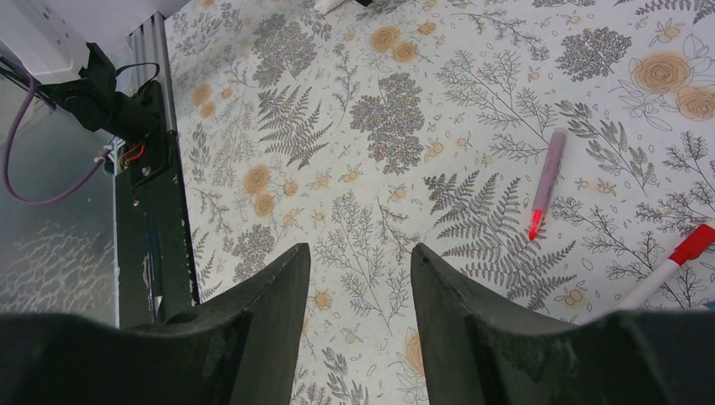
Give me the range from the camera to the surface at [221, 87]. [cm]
Around 55.6 cm.

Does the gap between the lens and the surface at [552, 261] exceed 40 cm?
No.

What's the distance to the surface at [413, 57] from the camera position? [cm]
Around 42.8 cm.

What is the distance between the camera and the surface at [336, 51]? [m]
Around 0.482 m.

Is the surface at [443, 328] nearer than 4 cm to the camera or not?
No.

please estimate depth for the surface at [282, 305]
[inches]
Around 3.9 in.

